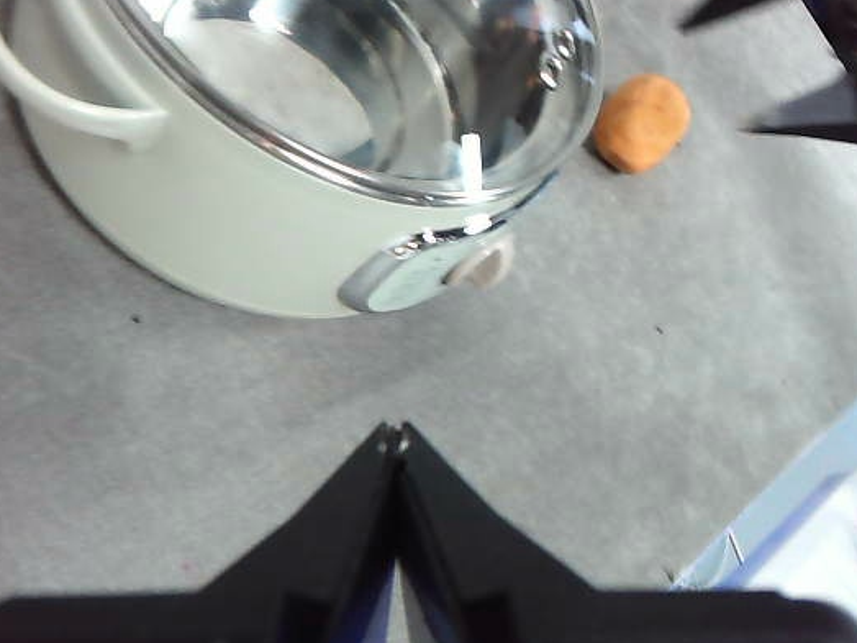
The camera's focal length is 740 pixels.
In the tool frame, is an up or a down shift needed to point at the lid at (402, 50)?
up
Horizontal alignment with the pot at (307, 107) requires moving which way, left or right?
left
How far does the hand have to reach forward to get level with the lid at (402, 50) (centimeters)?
roughly 32.7 cm
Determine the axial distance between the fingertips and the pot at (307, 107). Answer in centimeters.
roughly 32.3 cm
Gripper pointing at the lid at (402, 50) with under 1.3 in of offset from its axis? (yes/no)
no
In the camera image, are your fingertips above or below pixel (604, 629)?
above
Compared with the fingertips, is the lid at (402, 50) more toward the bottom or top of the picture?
top
